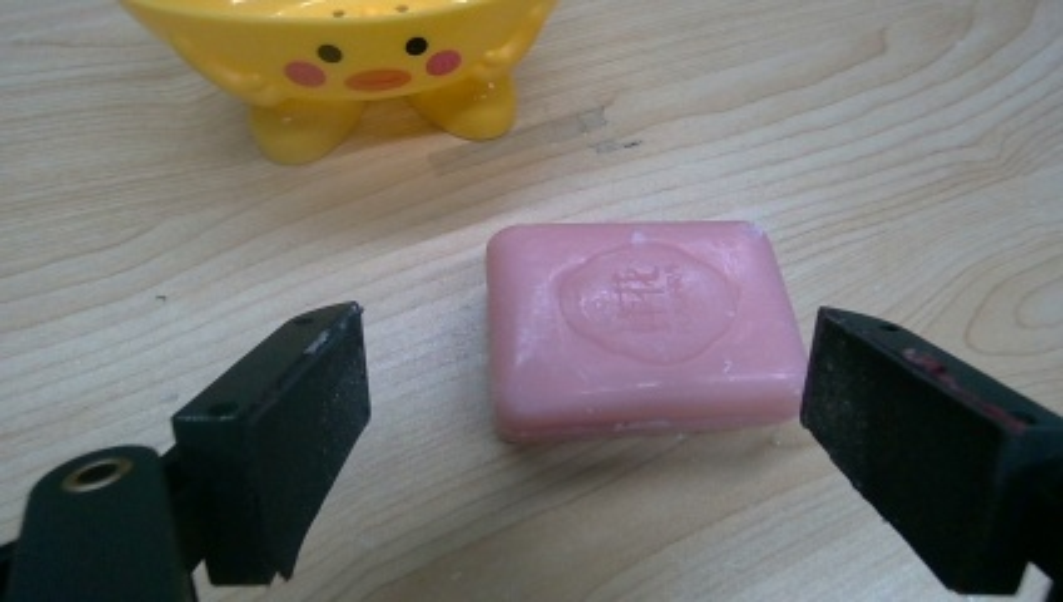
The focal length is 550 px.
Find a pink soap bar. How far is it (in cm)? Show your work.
Pixel: (648, 337)
Edges: (491, 335), (793, 317)
Size in the image = √((793 − 491)² + (335 − 317)²) = 303 px
True size ≈ 7.4 cm
Depth = focal length × true size / size in the image = 550 × 7.4 / 303 = 13.4 cm
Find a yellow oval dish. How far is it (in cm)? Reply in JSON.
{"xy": [312, 56], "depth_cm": 13.2}
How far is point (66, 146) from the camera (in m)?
0.173
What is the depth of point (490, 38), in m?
0.144
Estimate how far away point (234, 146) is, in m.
0.178
